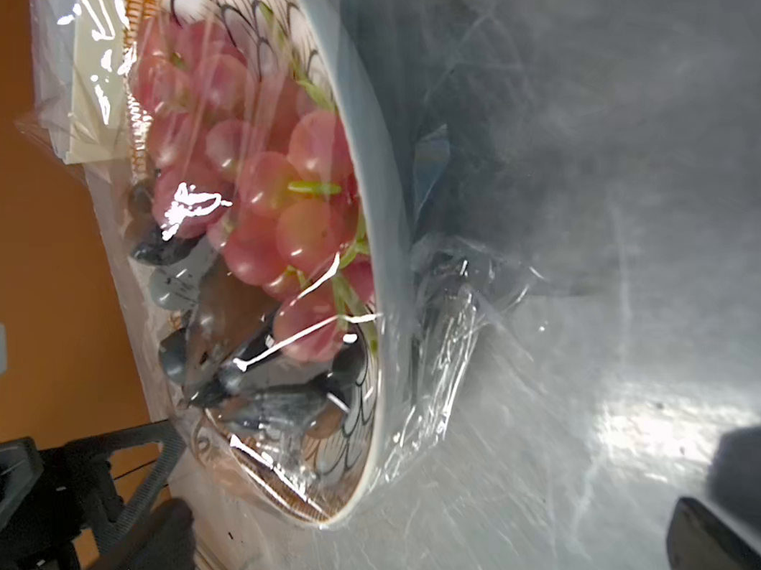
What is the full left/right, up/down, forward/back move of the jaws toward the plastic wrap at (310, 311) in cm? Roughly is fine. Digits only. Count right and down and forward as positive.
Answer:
-3, -2, 5
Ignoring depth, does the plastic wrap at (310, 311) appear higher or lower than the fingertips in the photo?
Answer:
higher
